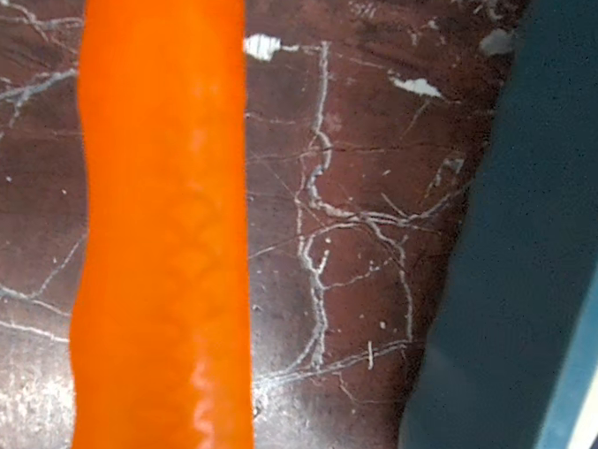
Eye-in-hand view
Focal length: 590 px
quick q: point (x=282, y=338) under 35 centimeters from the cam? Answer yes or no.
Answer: yes
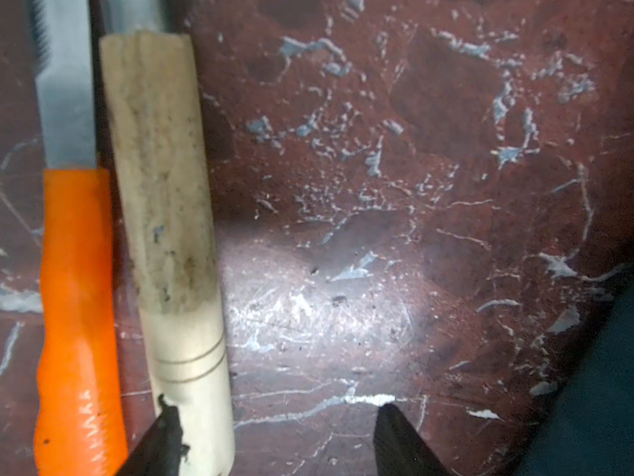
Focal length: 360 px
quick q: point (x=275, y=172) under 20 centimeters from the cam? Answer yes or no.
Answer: yes
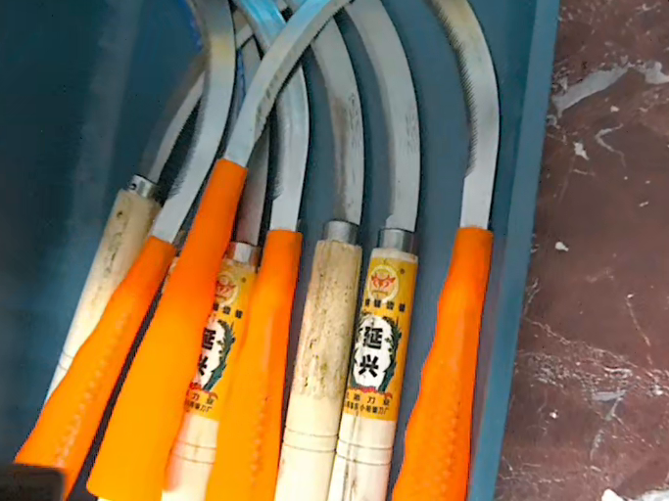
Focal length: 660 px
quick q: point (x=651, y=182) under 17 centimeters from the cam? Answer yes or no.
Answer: no
